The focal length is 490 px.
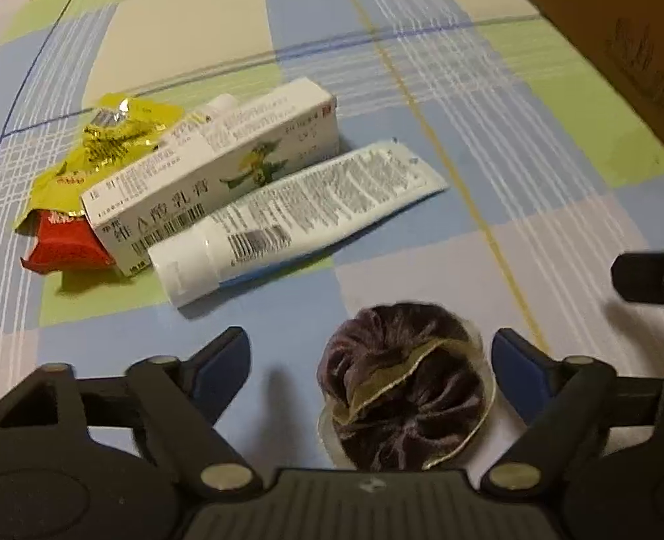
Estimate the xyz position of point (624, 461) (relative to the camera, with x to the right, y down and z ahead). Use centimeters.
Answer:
(4.1, 2.9, 5.9)

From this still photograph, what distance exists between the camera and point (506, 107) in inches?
10.08

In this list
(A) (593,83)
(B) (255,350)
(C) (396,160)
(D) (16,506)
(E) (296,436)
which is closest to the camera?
(D) (16,506)

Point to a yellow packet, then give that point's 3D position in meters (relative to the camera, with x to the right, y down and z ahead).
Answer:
(115,140), at (-0.123, -0.070, 0.251)

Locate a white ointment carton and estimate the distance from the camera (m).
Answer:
[214, 179], 0.208 m

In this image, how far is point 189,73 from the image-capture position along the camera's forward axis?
30.4 cm

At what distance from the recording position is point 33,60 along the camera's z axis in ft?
1.143

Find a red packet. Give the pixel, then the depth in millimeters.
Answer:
(63,245), 197 millimeters

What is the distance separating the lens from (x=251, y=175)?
0.220 meters

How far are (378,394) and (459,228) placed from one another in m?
0.105

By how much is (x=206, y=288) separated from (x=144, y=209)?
4.3 cm

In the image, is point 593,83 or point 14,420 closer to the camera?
point 14,420

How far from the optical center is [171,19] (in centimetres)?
35.1

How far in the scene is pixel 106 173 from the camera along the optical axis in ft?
0.752

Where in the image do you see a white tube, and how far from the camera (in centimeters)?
(294, 219), 20.9 centimeters

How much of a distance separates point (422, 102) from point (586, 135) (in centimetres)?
9.6

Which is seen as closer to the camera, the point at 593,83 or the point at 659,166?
the point at 659,166

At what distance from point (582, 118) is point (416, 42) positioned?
12.2cm

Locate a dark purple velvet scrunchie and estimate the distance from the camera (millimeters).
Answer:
(406, 384), 138 millimeters

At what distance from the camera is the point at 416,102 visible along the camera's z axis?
0.266 m

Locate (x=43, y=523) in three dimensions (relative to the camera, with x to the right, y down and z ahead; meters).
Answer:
(-0.037, 0.033, 0.049)

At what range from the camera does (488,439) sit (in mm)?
160
